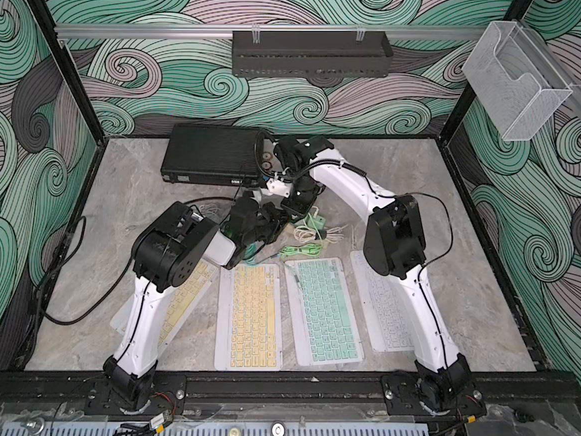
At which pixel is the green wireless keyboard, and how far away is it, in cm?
(327, 329), 83.2 cm
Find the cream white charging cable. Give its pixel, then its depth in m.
(311, 235), 0.927 m
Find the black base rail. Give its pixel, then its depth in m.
(538, 388), 0.771 m
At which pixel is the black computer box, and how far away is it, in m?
(243, 148), 1.124 m
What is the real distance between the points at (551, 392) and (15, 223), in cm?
124.2
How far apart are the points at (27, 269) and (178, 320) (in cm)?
39.9
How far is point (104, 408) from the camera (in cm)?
73.5
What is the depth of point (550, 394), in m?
0.756
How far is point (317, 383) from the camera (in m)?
0.773
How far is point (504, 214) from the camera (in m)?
0.996
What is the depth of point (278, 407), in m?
0.735
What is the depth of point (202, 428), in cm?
71.4
